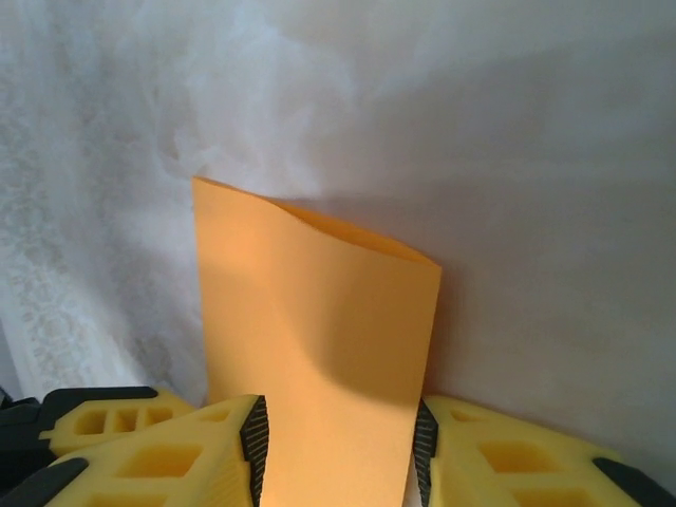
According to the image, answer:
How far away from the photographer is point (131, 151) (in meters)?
0.165

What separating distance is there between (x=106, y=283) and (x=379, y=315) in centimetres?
18.9

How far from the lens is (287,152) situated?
0.105 metres

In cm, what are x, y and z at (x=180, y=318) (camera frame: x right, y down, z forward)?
(-6.5, 2.5, 17.2)

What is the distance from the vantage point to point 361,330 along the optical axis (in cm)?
9.9

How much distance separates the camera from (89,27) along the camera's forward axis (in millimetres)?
163

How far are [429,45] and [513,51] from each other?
1.5cm

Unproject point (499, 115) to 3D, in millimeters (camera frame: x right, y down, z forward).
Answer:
(27, -24, 69)

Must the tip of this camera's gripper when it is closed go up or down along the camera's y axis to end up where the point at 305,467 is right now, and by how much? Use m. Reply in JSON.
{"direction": "down", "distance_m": 0.031}

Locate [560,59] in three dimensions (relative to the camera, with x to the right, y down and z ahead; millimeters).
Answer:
(33, -29, 61)

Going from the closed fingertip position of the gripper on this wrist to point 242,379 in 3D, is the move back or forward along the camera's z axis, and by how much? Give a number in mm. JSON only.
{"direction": "forward", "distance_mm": 54}

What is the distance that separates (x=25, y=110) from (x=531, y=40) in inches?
11.43

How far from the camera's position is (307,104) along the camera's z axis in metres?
0.096

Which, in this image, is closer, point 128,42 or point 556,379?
point 556,379

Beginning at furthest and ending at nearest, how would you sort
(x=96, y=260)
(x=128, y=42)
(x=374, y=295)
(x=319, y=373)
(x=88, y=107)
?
(x=96, y=260)
(x=88, y=107)
(x=128, y=42)
(x=319, y=373)
(x=374, y=295)

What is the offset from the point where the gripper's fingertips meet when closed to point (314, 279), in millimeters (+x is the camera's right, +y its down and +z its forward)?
(-7, -30, 13)

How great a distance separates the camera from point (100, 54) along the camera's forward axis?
0.531ft

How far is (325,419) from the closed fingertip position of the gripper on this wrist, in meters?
0.026

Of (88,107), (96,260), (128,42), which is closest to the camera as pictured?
(128,42)

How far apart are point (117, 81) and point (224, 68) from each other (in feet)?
0.234

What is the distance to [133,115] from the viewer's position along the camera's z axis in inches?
6.15

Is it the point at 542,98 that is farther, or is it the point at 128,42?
the point at 128,42

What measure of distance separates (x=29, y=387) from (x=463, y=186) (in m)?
0.669

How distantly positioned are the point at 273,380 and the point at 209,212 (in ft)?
0.191

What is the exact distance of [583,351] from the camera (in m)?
0.069

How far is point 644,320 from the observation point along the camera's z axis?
0.203ft

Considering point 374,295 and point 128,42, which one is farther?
point 128,42
